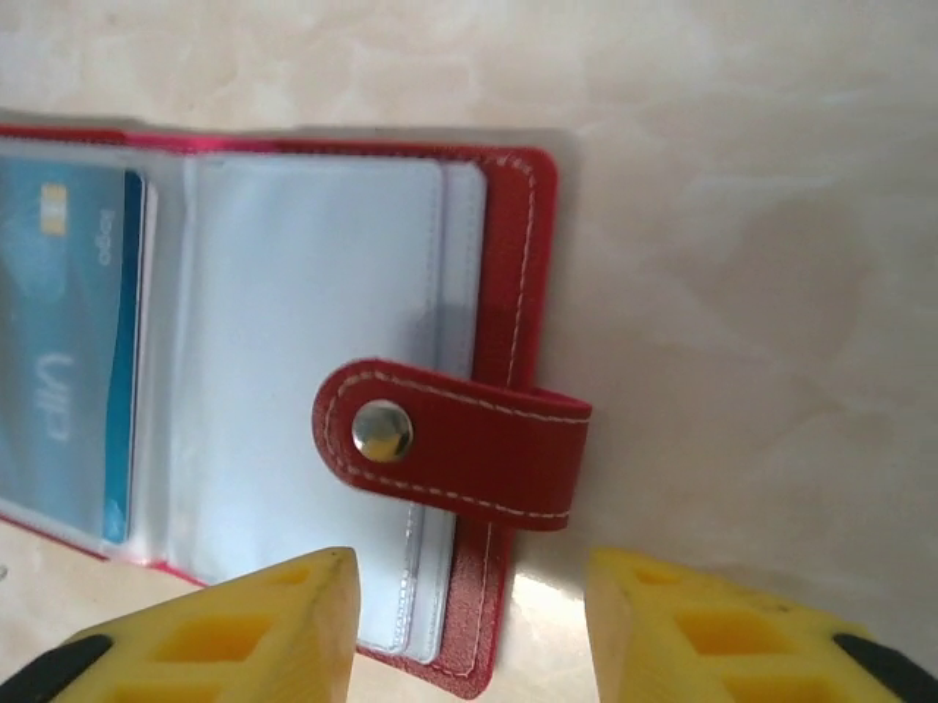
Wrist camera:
To reach the blue credit card, what x, y, z offset in millimetres should be added to the fingertip position? Axes are the camera's: x right, y down, z forward.
(-91, -67, 36)

